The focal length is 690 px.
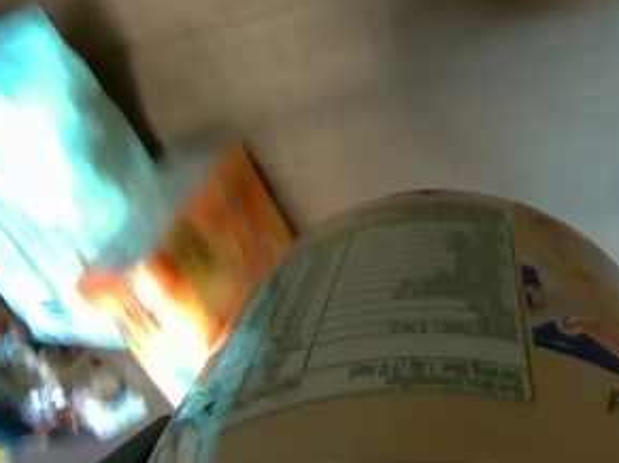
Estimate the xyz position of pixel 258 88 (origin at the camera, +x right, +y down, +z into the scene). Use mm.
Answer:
(-12, -36, 177)

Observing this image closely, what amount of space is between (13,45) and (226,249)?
6.4cm

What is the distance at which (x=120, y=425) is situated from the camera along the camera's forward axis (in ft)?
1.069

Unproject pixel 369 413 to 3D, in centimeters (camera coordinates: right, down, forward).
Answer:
(0.6, 1.7, 6.5)

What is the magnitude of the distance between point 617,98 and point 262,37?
0.275 feet

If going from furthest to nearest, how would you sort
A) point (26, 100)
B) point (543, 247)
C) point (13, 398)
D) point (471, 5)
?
1. point (13, 398)
2. point (26, 100)
3. point (471, 5)
4. point (543, 247)

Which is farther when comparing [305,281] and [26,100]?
[26,100]

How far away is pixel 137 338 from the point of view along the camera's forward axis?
174 millimetres

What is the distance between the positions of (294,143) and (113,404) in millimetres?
175

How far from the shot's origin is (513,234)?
9.2cm

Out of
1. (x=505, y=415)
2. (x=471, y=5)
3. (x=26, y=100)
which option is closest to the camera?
(x=505, y=415)

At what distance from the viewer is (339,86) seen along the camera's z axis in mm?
168

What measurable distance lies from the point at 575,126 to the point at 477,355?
10.0 centimetres

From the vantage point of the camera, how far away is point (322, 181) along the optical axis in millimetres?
191

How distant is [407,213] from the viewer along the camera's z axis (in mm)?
99

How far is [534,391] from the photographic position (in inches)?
2.54

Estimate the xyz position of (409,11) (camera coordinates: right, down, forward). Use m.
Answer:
(0.022, -0.048, 0.148)

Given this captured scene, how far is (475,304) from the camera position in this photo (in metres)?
0.076

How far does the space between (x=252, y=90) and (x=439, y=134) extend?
4.9 centimetres

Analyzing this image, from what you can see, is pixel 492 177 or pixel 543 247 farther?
pixel 492 177

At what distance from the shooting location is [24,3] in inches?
7.34

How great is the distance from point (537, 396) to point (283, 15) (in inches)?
4.71

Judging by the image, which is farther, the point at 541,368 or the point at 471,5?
the point at 471,5
